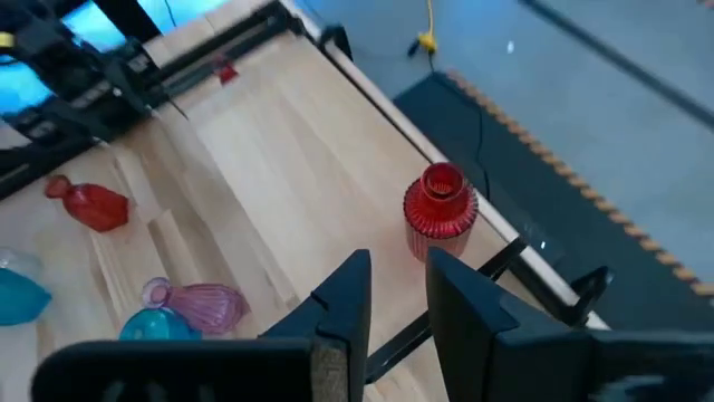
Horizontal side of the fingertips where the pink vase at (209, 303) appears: left
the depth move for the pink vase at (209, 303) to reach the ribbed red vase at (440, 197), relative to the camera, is closer
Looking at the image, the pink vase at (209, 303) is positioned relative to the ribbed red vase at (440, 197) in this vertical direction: down.
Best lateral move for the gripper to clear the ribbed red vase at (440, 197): left.
